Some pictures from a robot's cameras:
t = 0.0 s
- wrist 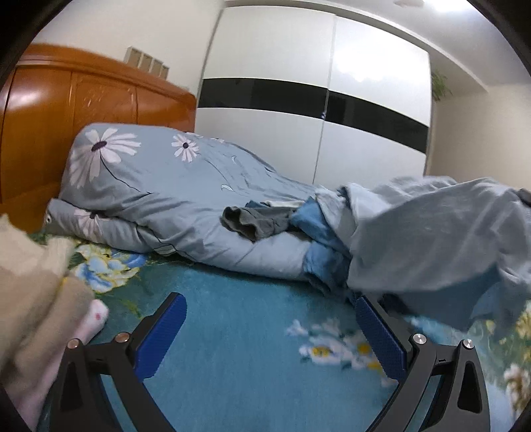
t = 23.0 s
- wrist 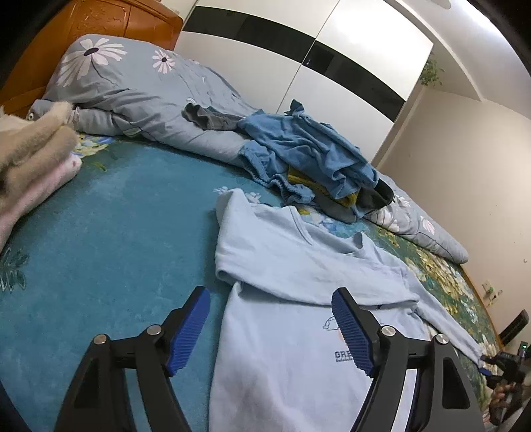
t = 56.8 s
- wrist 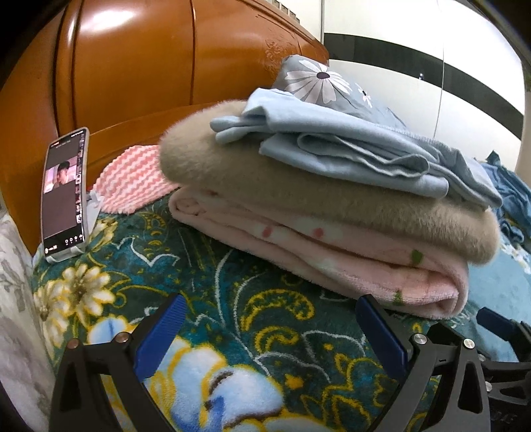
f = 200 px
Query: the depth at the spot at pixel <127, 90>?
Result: 208 mm
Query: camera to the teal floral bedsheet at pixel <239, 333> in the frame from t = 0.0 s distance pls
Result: 239 mm
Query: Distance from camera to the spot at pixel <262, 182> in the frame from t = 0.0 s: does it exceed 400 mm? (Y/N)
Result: Y
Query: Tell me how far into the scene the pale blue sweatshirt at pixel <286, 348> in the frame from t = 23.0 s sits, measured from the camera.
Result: 161 mm
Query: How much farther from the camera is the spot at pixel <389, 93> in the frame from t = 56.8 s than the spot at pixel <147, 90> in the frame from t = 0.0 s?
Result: 459 mm
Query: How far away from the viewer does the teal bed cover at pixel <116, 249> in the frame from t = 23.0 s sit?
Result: 166 mm
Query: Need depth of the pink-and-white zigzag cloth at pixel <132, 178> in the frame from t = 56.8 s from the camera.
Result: 252 mm
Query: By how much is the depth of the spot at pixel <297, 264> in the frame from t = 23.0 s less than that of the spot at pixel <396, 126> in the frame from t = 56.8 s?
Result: 591 mm
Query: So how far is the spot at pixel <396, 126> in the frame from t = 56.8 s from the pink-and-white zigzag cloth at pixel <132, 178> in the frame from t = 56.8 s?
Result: 1200 mm
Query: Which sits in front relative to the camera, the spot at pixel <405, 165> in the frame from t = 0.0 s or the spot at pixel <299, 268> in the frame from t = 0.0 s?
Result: The spot at pixel <299, 268> in the frame from t = 0.0 s
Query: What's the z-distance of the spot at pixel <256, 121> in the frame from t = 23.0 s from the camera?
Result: 453 mm
